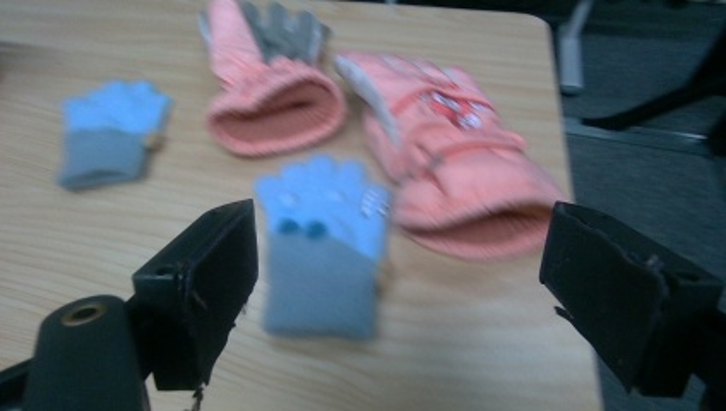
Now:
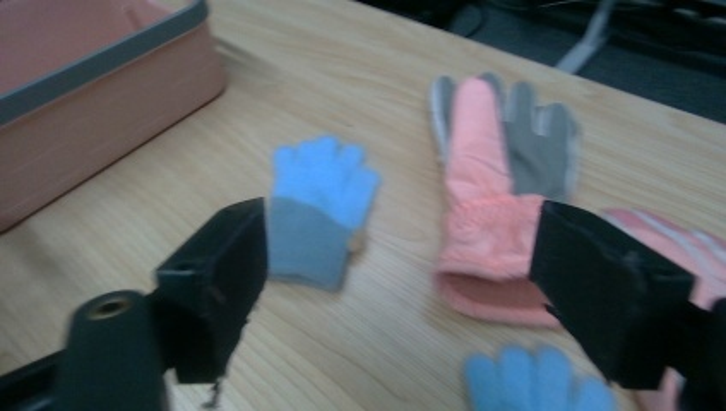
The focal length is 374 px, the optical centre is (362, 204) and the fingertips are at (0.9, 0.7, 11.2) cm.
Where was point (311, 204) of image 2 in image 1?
[105, 127]
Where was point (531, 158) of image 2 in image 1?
[280, 43]
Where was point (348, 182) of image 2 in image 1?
[138, 105]
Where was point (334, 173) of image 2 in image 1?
[125, 103]
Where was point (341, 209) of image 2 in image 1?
[134, 123]
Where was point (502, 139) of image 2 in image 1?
[251, 32]
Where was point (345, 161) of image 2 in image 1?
[133, 94]
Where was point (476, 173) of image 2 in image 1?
[232, 56]
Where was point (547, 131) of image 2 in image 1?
[296, 28]
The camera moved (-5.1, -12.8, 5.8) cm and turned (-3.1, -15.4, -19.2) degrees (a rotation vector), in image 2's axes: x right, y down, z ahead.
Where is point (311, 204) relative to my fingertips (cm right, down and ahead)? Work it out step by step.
In image 1: (105, 127)
Lens distortion: small
Corrected for the turn = (105, 127) rotated by (3.1, 15.4, 19.2) degrees = (265, 60)
Disparity in y = 60 - 204 = -144 px
Pixels from centre = 60 - 204 = -144 px
Depth = (focal length * move down - pixels from centre * move ahead) / disparity = (374 * (-12.8) - (-144) * 5.8) / (-144) = (-4787.2 - (-835.2)) / (-144) = -3952 / (-144) = 27.4 cm
Right of the camera = (x - centre x) * depth / focal length = (311 - 362) * 27.4 / 374 = -3.7 cm
Down from the camera = (y - centre y) * depth / focal length = (204 - 204) * 27.4 / 374 = 0.0 cm
From the fingertips = (right, down, depth) - fingertips = (-3.7, 0.0, 27.4) - (0.9, 0.7, 11.2) = (-4.6, -0.7, 16.2) cm
If I closed now, would that point be between the fingertips? no
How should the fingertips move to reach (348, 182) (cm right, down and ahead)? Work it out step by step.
In image 1: (138, 105)
Lens distortion: small
Corrected for the turn = (138, 105) rotated by (3.1, 15.4, 19.2) degrees = (296, 47)
Disparity in y = 47 - 182 = -135 px
Pixels from centre = 47 - 204 = -157 px
Depth = (focal length * move down - pixels from centre * move ahead) / disparity = (374 * (-12.8) - (-157) * 5.8) / (-135) = (-4787.2 - (-910.6)) / (-135) = -3876.6 / (-135) = 28.7 cm
Right of the camera = (x - centre x) * depth / focal length = (348 - 362) * 28.7 / 374 = -1.1 cm
Down from the camera = (y - centre y) * depth / focal length = (182 - 204) * 28.7 / 374 = -1.7 cm
From the fingertips = (right, down, depth) - fingertips = (-1.1, -1.7, 28.7) - (0.9, 0.7, 11.2) = (-2.0, -2.4, 17.5) cm
If I closed now, would that point be between the fingertips? no
